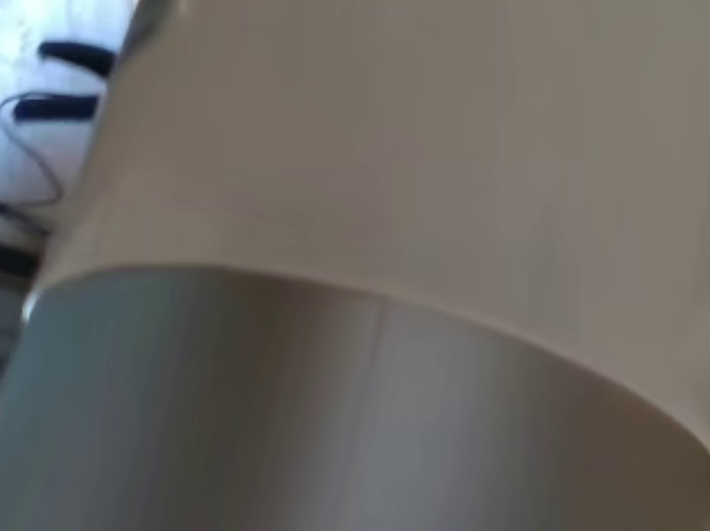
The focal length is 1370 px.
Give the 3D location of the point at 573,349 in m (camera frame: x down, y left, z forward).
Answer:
(0.008, -0.022, 0.142)

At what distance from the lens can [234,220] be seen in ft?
0.48

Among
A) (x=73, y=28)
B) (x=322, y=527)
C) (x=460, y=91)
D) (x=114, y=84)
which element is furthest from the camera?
(x=73, y=28)

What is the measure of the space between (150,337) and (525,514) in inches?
1.64

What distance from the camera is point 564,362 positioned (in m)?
0.14

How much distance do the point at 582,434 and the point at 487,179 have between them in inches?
1.10

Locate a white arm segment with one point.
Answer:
(408,297)

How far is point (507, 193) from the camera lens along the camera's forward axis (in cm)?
14.6

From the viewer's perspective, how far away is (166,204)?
0.493 feet

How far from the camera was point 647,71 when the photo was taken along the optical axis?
6.21 inches

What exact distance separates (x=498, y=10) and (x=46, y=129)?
1966 millimetres

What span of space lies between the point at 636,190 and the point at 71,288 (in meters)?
0.06

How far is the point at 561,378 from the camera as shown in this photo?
0.14m

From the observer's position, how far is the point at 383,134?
0.15 metres

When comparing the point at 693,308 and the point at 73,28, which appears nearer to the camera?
the point at 693,308

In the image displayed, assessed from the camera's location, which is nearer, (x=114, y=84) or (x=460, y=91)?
(x=460, y=91)

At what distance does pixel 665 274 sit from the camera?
0.15 meters

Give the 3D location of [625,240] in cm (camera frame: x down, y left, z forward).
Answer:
(-0.3, -2.8, 15.0)
